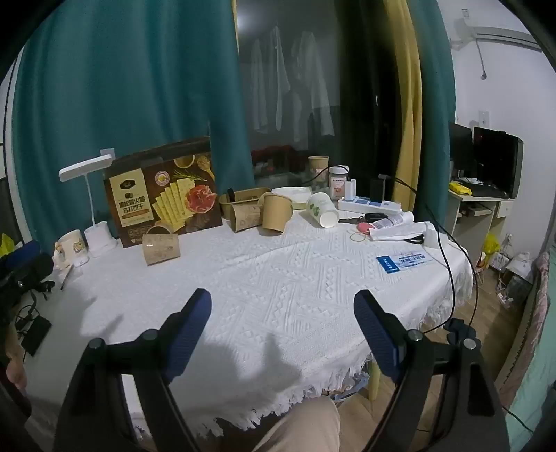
At which pixel can you see a fringe, and how far away, in metres? Write "not visible" for anything that's not in the picture.
=> (278, 403), 0.211 m
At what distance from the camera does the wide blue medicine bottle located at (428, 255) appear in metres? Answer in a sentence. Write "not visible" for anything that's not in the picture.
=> not visible
